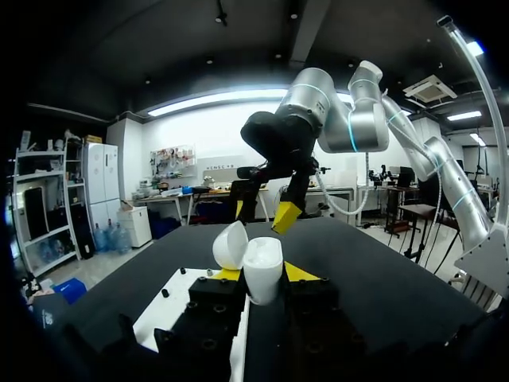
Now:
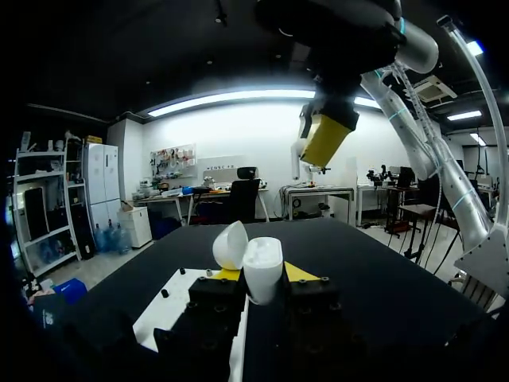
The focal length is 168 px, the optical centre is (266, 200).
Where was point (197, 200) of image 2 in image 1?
[197, 200]
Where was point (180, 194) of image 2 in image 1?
[180, 194]
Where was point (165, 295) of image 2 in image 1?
[166, 295]
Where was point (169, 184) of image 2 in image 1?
[169, 183]
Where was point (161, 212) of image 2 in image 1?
[161, 211]
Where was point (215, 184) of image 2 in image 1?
[215, 183]
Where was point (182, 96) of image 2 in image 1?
[182, 96]
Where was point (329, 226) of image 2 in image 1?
[329, 226]
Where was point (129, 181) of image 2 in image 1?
[128, 180]
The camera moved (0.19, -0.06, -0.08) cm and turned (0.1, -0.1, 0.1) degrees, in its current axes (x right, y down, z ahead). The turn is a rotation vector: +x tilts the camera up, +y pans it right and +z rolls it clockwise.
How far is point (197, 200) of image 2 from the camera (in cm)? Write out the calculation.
In image 1: (197, 200)
Lens distortion: small
With the camera's turn undone = (197, 200) rotated by (-0.1, 0.1, -0.1) degrees = (197, 200)
Shift in x = 197 - 197 = 0 px, too small to triangulate
Depth ~ 263.2 cm
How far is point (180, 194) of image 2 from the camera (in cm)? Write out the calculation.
In image 1: (180, 194)
Lens distortion: too large to triangulate
Depth ~ 256.4 cm
